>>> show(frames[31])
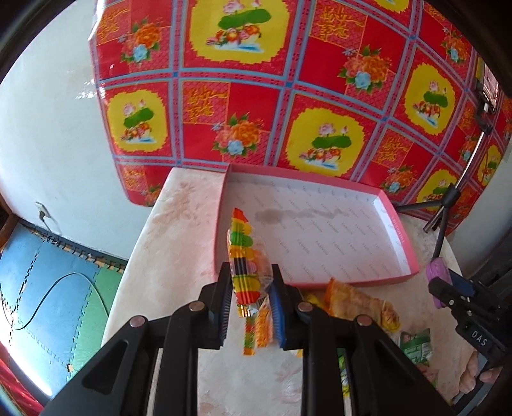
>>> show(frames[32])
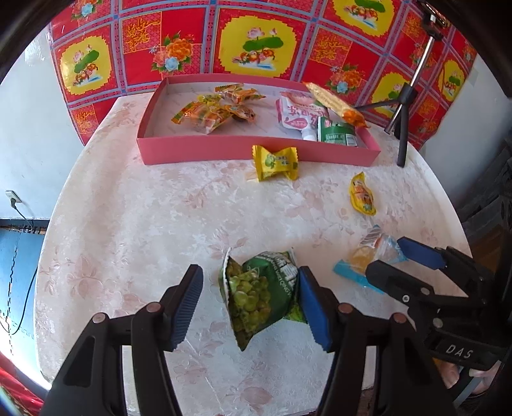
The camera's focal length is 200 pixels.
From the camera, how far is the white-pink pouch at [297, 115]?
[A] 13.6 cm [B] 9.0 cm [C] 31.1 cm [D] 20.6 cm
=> D
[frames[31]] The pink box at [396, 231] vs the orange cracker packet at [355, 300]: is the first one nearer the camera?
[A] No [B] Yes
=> A
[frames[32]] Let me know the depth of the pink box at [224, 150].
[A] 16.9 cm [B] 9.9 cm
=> A
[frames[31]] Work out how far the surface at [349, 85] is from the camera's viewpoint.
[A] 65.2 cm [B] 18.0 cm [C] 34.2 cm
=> B
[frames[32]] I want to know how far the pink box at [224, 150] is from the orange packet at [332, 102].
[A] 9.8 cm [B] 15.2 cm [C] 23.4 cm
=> B
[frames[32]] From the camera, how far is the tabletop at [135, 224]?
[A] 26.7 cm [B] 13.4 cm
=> B
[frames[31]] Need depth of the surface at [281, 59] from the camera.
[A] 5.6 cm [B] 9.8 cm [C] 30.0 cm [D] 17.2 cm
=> D
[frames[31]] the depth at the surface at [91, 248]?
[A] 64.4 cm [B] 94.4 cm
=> A
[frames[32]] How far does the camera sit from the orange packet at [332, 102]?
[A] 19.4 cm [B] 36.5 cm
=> A
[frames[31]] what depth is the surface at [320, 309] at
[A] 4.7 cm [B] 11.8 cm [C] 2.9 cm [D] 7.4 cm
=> D
